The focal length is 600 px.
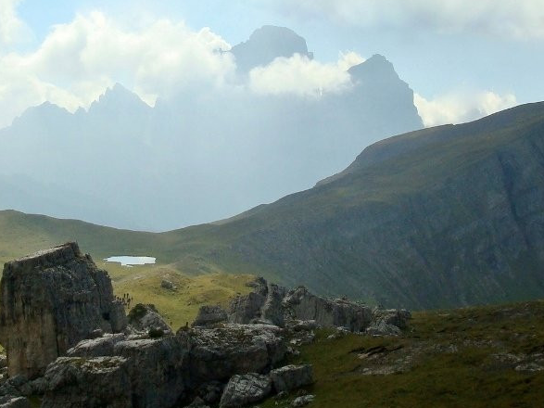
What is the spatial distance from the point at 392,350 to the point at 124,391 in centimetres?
3328

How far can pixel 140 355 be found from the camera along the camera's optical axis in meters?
69.4

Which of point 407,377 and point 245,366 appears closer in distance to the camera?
point 407,377

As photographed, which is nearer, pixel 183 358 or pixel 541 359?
pixel 541 359

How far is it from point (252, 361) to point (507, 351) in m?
31.0

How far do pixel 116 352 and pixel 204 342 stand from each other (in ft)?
36.4

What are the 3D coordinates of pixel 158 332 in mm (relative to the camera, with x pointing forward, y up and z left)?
(76256, -16083, 14186)

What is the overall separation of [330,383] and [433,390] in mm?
14925

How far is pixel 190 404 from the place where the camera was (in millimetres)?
69679

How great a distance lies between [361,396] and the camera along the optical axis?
6304cm

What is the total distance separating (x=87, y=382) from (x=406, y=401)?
109 feet

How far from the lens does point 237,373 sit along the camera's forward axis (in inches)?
2979

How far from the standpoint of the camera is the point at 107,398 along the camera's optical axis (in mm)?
64325

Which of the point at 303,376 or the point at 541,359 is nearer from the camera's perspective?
the point at 541,359

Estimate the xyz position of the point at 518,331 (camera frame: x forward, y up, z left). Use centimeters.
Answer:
(7418, -1608, -3105)

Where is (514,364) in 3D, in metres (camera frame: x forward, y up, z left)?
(60.91, -16.67, -25.13)

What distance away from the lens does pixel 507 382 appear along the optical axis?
56.0m

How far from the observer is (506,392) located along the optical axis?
5355 cm

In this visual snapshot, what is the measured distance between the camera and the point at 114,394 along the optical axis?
213 feet

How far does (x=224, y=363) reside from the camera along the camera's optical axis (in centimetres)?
7586

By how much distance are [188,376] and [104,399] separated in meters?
13.1
